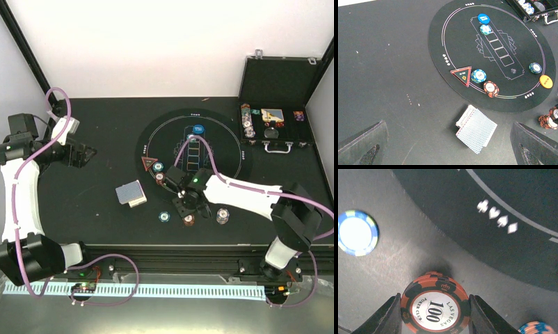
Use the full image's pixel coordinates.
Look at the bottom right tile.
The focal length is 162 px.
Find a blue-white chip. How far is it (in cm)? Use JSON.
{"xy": [356, 232], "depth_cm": 14.3}
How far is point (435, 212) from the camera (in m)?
0.138
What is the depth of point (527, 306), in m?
0.160
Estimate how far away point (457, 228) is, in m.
0.141
